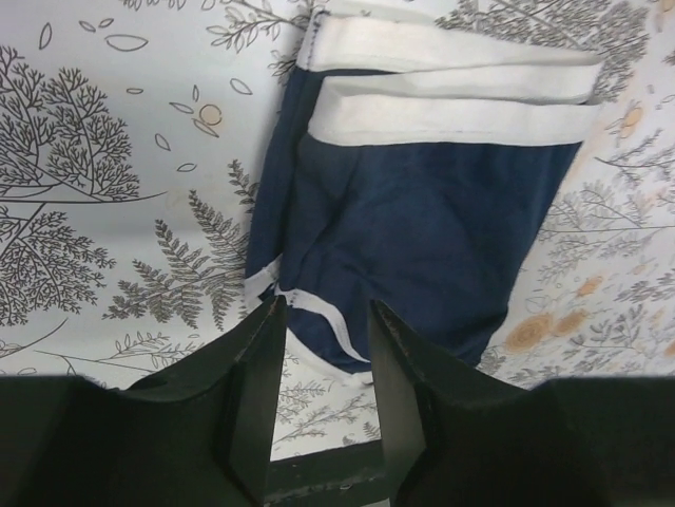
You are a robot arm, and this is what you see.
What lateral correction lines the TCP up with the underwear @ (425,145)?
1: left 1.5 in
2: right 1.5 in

2

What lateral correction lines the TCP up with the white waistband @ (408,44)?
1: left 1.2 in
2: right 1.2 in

2

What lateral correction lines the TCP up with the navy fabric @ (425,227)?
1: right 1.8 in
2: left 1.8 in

1

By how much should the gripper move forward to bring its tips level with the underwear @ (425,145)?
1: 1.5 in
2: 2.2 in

2

